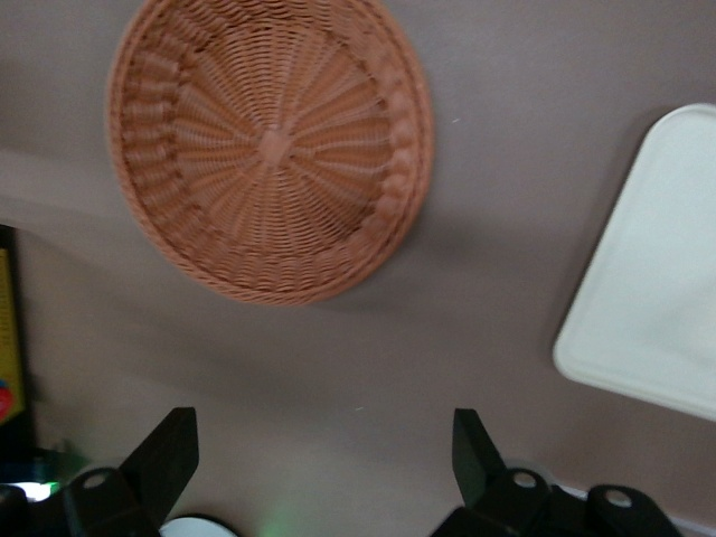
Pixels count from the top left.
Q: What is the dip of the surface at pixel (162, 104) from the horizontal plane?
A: About 55°.
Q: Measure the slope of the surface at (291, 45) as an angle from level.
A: About 3°.
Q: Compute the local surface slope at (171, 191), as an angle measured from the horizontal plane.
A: About 54°.
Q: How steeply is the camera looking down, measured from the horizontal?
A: About 70°.
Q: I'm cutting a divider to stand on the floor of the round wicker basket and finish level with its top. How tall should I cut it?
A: About 4.2 centimetres.
